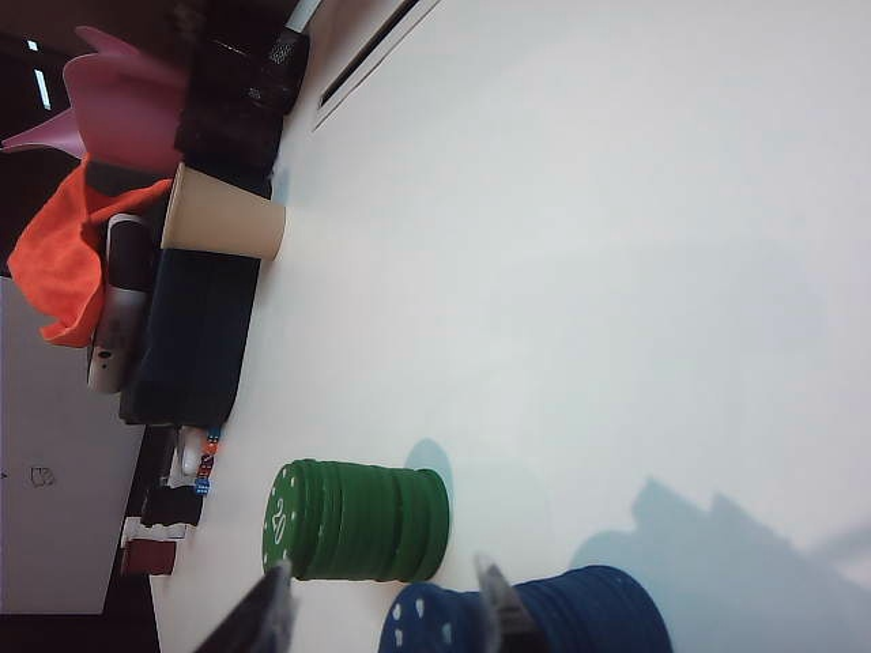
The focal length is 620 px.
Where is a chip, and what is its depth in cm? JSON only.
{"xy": [423, 627], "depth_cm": 11.9}
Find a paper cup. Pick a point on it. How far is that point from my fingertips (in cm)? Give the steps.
Where the fingertips would meet: at (385, 565), depth ~ 9.6 cm
Paper cup: at (225, 219), depth ~ 52.5 cm
Forward = object depth - fingertip depth = 52.5 - 9.6 = 42.9 cm
Right of the fingertips ~ -17.5 cm
Down from the fingertips ~ -12.6 cm
Total distance = sqrt(forward**2 + right**2 + down**2) = sqrt(42.9**2 + (-17.5)**2 + (-12.6)**2) = 48.0 cm
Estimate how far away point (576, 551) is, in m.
0.159
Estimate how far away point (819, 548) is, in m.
0.108
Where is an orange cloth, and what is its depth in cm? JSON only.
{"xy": [68, 272], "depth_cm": 60.4}
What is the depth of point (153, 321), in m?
0.560
